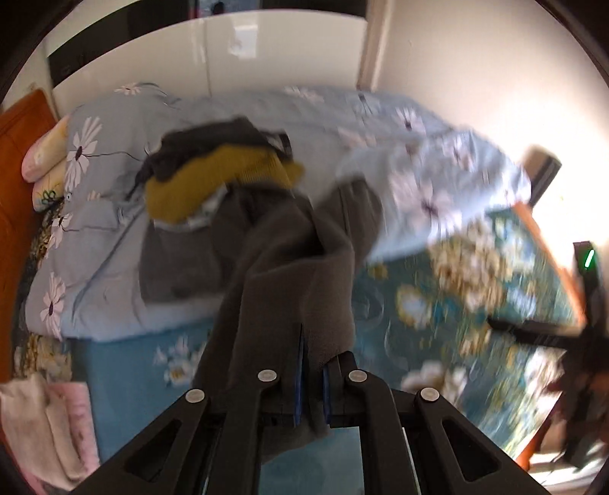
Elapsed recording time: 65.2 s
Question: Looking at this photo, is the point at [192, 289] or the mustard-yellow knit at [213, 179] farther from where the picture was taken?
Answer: The mustard-yellow knit at [213, 179].

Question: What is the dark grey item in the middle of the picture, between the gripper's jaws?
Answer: A piece of cloth or clothing

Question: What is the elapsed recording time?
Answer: 65.2 s

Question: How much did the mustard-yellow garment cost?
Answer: Can't tell from the photo

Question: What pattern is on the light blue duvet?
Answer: Daisy-like flowers

